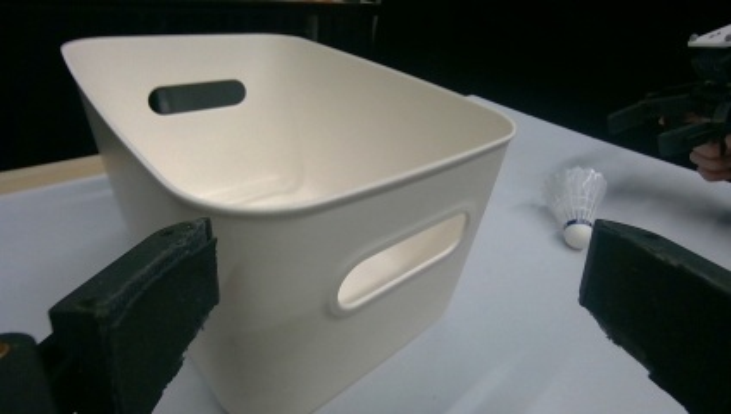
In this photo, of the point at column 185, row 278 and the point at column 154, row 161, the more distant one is the point at column 154, row 161.
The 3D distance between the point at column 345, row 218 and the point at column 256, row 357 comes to 7 cm.
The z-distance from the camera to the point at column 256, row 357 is 15 cm.
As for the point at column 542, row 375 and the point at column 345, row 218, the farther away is the point at column 542, row 375.
